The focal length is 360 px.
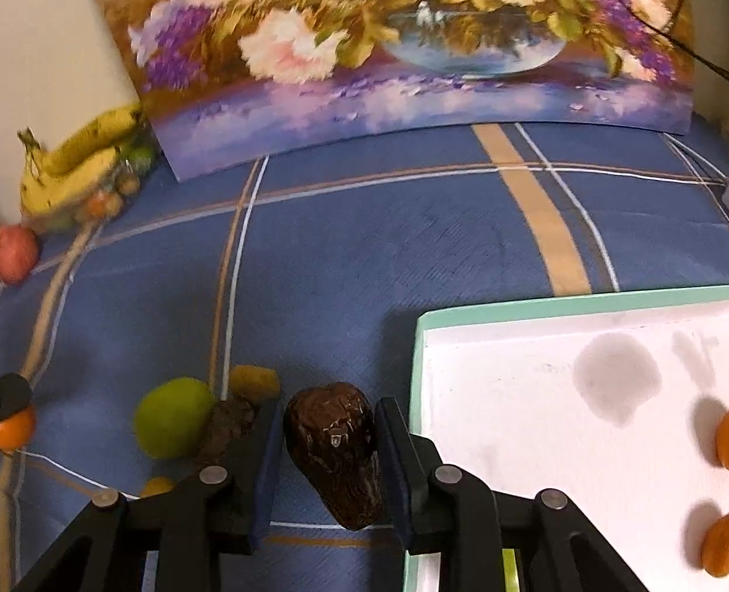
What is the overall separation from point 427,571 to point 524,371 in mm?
107

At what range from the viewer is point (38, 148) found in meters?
0.290

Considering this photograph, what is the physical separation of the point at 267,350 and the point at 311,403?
9.1 centimetres

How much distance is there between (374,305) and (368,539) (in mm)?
123

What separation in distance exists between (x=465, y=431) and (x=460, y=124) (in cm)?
26.1

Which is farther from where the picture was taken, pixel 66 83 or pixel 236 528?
pixel 66 83

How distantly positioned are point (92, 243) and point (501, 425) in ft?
1.321

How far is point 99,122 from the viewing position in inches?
10.30

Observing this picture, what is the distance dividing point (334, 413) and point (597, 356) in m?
0.147

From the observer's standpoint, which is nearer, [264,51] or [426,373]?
[426,373]

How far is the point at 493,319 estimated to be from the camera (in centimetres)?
16.3

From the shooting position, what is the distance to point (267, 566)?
13.1 cm

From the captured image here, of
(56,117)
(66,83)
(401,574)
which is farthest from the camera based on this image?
(56,117)

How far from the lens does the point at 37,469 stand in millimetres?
164

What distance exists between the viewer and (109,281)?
0.256 meters

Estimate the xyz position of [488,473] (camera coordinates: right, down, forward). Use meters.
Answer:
(0.058, 0.079, 0.142)

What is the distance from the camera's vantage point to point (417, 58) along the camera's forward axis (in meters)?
0.250

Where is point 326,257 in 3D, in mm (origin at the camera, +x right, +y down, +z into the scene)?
(-24, -24, 225)

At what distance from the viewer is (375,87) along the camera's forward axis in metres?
0.270

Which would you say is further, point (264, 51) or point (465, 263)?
point (264, 51)

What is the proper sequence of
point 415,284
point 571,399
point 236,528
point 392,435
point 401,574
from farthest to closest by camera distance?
1. point 415,284
2. point 571,399
3. point 401,574
4. point 392,435
5. point 236,528

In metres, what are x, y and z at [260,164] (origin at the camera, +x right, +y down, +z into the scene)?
(-0.093, -0.123, 0.305)

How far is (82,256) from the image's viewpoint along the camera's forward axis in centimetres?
28.9
